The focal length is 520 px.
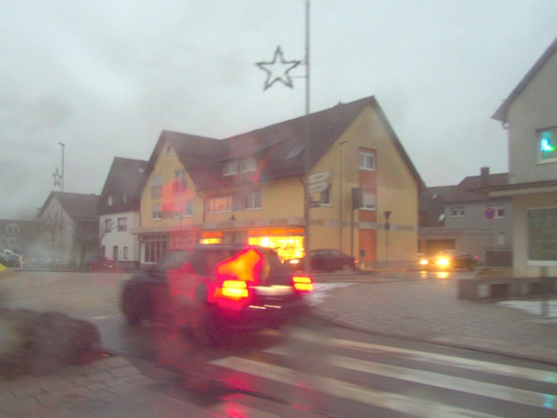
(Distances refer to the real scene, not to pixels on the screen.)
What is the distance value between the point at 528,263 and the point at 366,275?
304 inches

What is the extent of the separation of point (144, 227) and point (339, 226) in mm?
22713

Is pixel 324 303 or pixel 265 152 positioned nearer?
pixel 324 303

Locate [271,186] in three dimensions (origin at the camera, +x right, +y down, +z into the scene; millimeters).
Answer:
(-553, -1560, 36654)

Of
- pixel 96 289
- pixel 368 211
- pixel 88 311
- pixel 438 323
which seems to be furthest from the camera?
pixel 368 211

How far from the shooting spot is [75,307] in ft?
37.4

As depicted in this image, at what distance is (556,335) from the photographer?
8248mm

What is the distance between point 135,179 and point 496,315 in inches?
2050

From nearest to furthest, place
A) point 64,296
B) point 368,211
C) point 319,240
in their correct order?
point 64,296, point 319,240, point 368,211

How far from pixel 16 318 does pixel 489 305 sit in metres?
9.66

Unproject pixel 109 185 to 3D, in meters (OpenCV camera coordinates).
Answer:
(-19.73, -2.71, 59.18)

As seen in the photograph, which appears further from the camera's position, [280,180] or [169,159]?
[169,159]

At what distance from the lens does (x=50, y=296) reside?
45.4ft

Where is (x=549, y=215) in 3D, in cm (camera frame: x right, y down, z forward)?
(1102, 29, 2280)

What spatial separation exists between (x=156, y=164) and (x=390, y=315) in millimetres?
41835

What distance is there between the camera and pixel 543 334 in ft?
27.7

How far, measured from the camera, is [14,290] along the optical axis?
14787 mm

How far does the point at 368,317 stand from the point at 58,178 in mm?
28543

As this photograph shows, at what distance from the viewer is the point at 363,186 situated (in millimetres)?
37727

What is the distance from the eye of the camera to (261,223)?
116 ft

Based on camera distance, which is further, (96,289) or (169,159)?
(169,159)

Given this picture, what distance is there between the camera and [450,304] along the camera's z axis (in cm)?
1178

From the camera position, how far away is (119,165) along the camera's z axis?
190 feet
